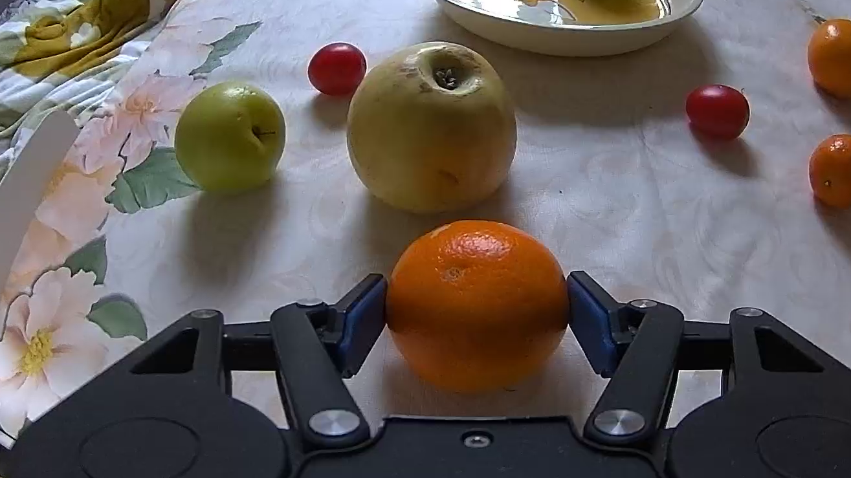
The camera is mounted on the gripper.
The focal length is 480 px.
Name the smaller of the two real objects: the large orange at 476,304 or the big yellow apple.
large orange
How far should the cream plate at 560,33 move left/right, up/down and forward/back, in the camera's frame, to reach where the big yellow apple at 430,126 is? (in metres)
0.058 left / 0.055 down / 0.070 back
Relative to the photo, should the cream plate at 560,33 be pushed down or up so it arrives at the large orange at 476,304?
down
